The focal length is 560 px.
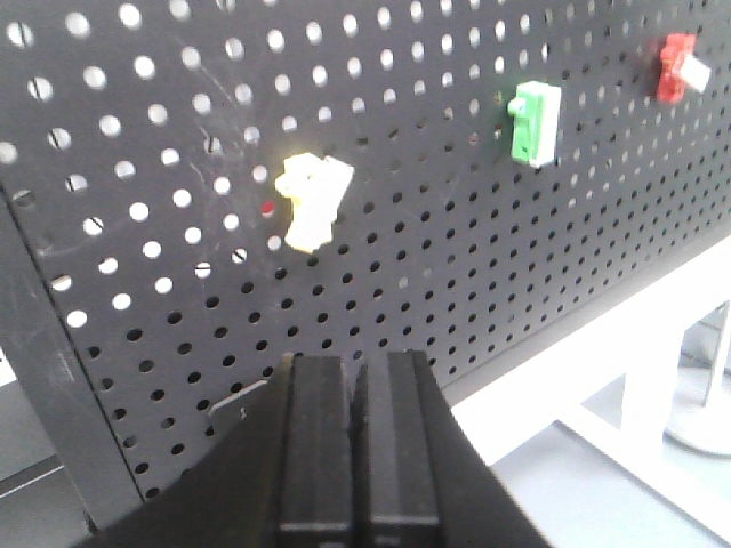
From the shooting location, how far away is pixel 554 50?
0.283 m

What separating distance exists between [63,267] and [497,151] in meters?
0.204

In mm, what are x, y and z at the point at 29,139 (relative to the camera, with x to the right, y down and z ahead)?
(-101, -35, 178)

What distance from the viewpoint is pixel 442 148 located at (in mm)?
267

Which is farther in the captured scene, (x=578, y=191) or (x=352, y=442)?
(x=578, y=191)

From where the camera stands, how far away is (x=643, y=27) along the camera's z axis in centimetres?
31.3

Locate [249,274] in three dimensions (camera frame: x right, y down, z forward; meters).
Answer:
(-0.043, 0.010, 0.237)

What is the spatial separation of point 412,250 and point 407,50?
0.312 ft

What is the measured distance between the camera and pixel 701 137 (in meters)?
0.393

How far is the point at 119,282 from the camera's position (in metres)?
0.209

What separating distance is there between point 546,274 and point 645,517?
109.7 cm

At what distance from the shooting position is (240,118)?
21.1cm

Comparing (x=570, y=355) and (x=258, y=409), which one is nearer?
(x=258, y=409)

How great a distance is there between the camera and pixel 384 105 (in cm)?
24.2

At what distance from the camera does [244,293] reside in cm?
23.9

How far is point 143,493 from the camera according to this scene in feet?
0.812

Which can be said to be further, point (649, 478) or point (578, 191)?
point (649, 478)

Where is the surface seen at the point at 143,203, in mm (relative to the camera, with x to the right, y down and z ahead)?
(-75, -17, 204)

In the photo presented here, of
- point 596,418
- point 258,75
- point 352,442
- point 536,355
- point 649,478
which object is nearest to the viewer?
point 352,442

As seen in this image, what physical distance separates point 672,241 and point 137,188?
390 millimetres

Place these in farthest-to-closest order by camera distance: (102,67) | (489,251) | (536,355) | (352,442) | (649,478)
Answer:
(649,478)
(536,355)
(489,251)
(102,67)
(352,442)

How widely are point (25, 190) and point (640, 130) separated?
0.331 metres

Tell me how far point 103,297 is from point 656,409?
4.193 feet
